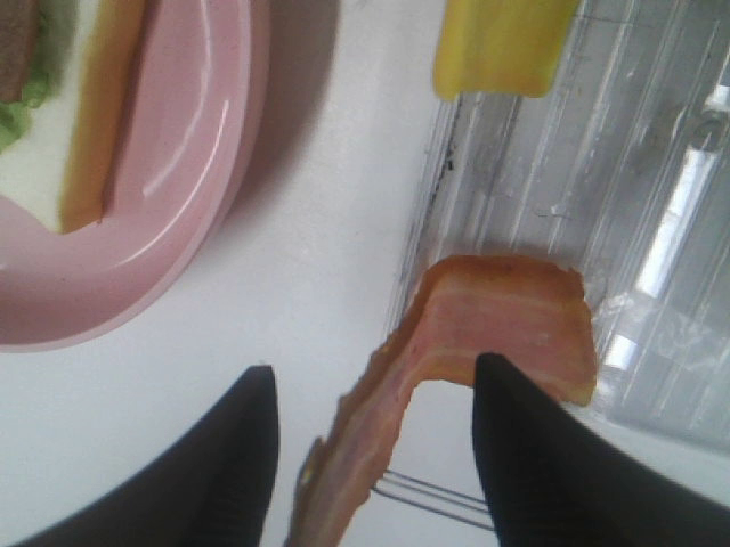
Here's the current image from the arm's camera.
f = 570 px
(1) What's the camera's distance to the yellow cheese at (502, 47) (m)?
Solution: It's about 0.121 m away.
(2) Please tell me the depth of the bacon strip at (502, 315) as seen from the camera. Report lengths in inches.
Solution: Looks like 6.7 in.
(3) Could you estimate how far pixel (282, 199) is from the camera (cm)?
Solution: It's roughly 18.3 cm from the lens.
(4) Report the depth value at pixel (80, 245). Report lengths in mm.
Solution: 198 mm from the camera.
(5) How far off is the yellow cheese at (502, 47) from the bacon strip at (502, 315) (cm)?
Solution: The distance is about 8.1 cm.
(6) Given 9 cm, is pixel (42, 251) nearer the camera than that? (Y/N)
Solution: N
